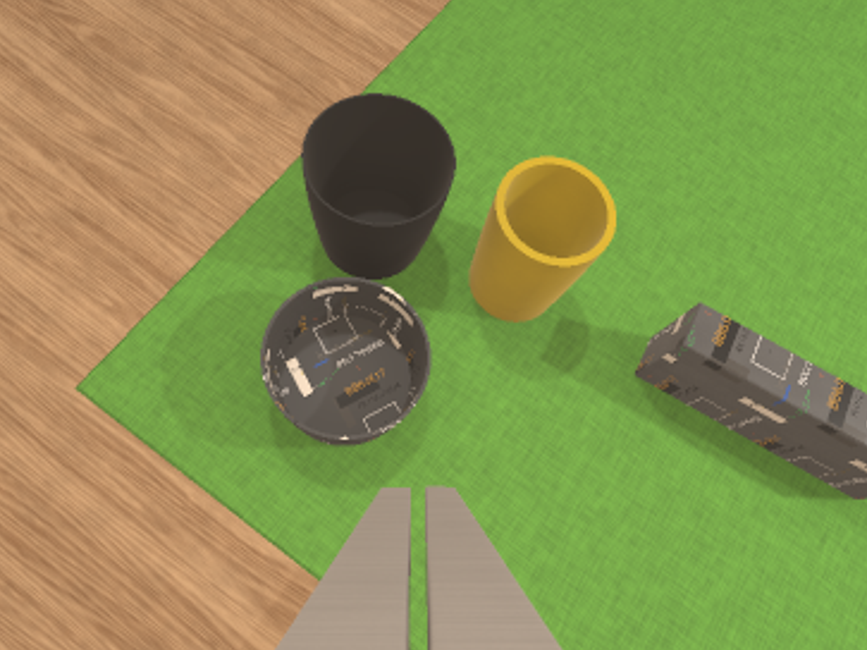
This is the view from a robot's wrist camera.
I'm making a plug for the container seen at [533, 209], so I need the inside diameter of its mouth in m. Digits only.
0.056
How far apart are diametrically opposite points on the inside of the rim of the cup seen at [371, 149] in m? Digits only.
0.081
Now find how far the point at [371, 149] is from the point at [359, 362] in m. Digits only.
0.133
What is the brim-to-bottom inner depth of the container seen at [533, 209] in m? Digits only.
0.092
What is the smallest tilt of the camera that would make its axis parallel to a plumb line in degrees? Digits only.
21
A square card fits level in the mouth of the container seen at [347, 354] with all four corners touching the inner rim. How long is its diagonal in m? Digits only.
0.088
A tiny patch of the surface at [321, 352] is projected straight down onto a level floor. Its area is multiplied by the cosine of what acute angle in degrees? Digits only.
0
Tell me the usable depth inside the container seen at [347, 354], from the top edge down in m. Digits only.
0.046
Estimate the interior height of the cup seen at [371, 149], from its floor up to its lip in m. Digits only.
0.087
